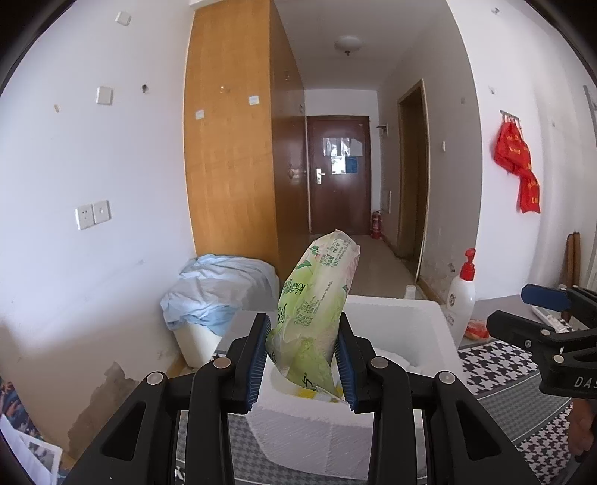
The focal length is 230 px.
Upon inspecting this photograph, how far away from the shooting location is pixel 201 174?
4.165ft

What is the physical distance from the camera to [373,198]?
3.591m

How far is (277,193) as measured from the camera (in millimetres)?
1373

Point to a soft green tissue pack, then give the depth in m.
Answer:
(316, 295), 0.104 m

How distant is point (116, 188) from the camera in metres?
0.730

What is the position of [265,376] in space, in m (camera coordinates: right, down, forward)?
(-0.027, 0.092, 0.163)

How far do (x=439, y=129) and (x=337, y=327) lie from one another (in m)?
2.022

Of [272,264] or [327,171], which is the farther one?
[327,171]

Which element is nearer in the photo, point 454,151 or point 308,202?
point 454,151

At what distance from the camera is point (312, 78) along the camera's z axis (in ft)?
8.526

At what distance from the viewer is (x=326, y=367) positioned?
88 millimetres

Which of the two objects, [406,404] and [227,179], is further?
[227,179]

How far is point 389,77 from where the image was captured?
2.208m

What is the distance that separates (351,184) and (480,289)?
9.065 ft

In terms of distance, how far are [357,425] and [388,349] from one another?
0.539 ft

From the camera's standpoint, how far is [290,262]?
182.5 cm

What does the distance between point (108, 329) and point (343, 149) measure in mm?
3698

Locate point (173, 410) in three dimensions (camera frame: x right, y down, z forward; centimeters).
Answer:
(-4.5, 5.4, 6.0)
